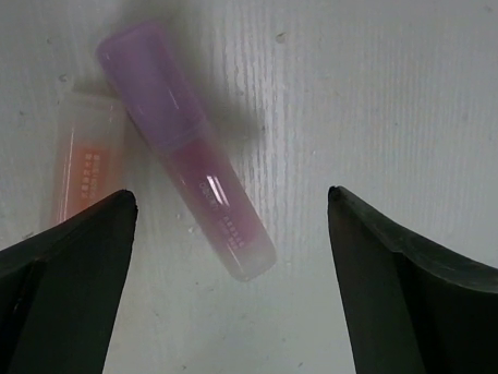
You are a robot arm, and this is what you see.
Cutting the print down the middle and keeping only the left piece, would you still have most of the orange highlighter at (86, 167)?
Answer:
Yes
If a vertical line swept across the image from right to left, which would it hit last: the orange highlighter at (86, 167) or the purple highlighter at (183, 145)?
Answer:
The orange highlighter
